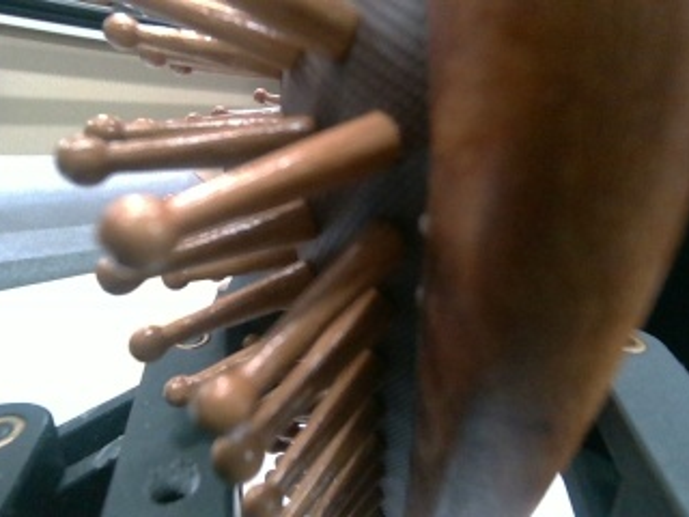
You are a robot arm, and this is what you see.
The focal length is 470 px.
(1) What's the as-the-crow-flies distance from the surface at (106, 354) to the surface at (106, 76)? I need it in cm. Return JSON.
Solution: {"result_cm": 126.5}
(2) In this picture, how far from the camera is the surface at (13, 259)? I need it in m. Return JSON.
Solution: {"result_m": 1.422}
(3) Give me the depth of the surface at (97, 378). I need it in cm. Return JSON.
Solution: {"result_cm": 33.3}
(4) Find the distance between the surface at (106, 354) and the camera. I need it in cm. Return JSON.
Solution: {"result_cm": 35.5}
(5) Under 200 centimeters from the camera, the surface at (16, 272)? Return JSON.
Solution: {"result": true}
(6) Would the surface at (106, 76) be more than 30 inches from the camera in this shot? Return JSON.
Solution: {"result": true}
